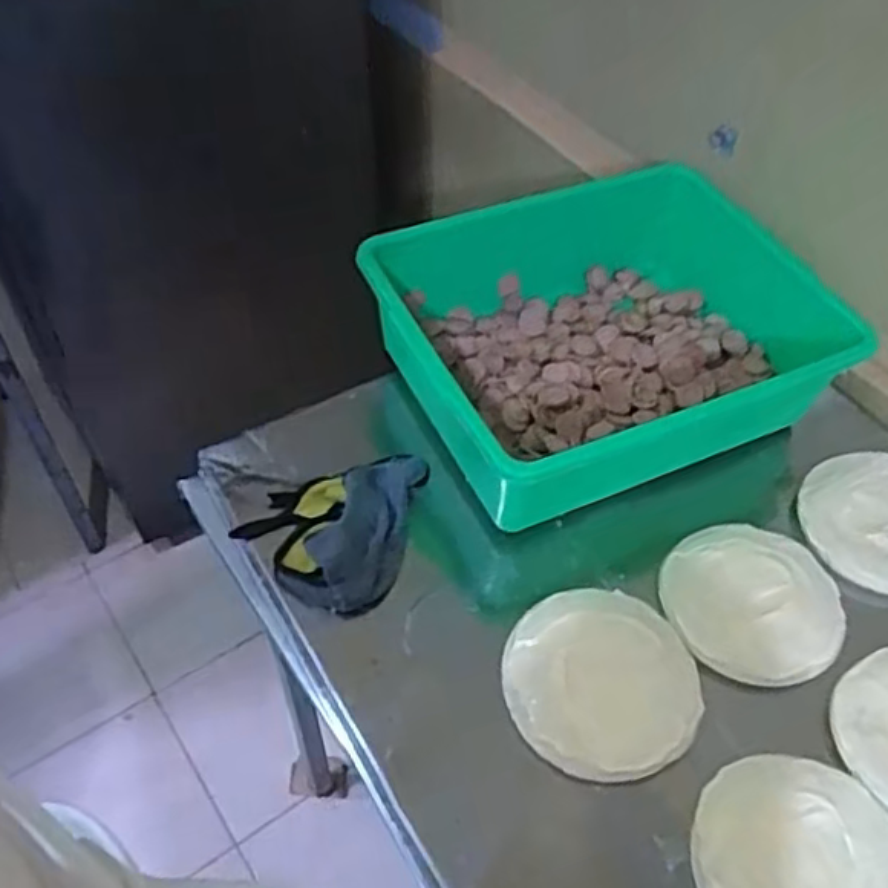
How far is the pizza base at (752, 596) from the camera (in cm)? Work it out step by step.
Edge pixels: (660, 605), (843, 606)
Physical span ~ 15.2 cm
Span in pixels = sqrt((843 - 660)**2 + (606 - 605)**2) = 183 px
Focal length ~ 870 px
Depth = focal length * physical span / span in pixels = 870 * 15.2 / 183 = 72.3 cm
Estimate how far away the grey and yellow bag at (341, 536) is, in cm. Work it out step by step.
Edge pixels: (228, 536), (407, 536)
Physical span ~ 15.5 cm
Span in pixels = 407 - 228 = 179 px
Depth = focal length * physical span / span in pixels = 870 * 15.5 / 179 = 75.3 cm
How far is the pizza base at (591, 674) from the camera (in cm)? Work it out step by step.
Edge pixels: (501, 686), (701, 686)
Physical span ~ 15.5 cm
Span in pixels = 701 - 501 = 200 px
Depth = focal length * physical span / span in pixels = 870 * 15.5 / 200 = 67.4 cm
